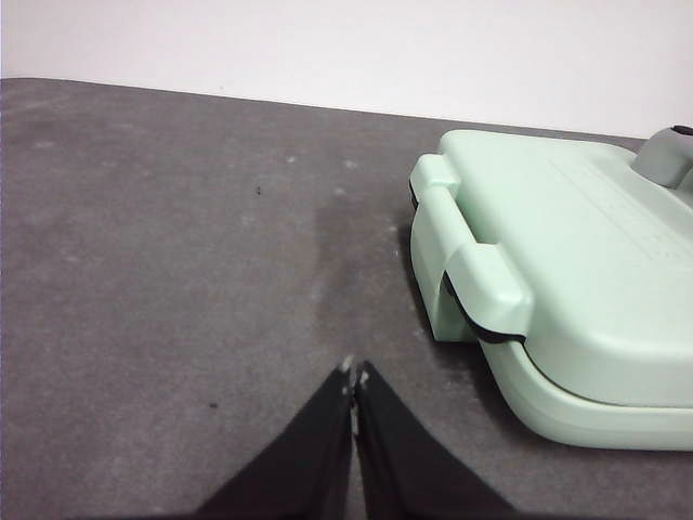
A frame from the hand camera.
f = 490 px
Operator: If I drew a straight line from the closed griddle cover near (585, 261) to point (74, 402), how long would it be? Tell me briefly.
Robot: Close to 256 mm.
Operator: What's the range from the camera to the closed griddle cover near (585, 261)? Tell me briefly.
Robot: I'd say 239 mm.
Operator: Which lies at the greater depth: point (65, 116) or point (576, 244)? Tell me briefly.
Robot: I'd go with point (65, 116).
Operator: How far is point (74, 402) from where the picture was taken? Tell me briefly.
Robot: It's 239 mm away.
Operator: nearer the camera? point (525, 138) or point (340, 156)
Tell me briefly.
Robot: It looks like point (525, 138) is nearer.
